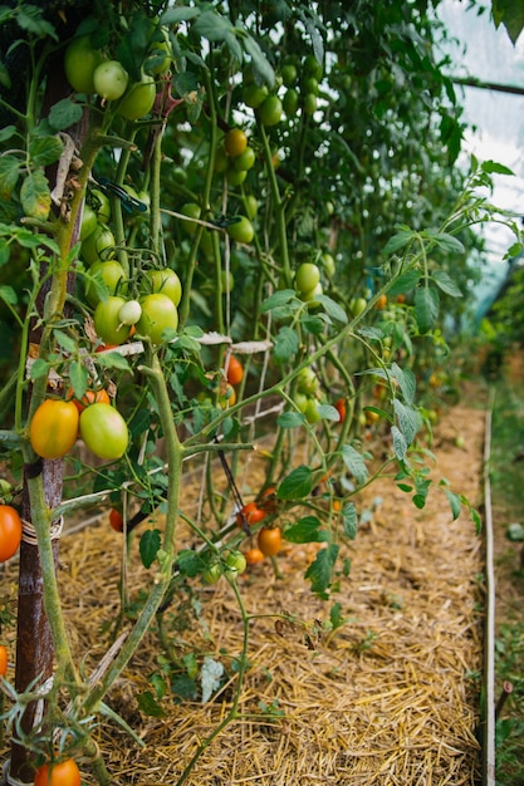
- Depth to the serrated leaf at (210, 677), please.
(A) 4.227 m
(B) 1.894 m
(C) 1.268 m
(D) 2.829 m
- (C) 1.268 m
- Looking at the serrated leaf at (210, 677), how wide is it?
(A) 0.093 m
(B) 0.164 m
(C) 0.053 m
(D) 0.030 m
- (D) 0.030 m
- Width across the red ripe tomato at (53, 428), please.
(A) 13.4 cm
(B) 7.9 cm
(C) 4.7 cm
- (C) 4.7 cm
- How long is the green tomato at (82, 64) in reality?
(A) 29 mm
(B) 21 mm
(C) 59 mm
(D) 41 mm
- (C) 59 mm
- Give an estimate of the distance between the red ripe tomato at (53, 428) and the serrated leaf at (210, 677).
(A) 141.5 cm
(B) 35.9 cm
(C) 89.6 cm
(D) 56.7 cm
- (D) 56.7 cm
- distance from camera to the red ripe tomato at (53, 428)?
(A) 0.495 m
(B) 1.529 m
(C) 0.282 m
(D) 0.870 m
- (D) 0.870 m
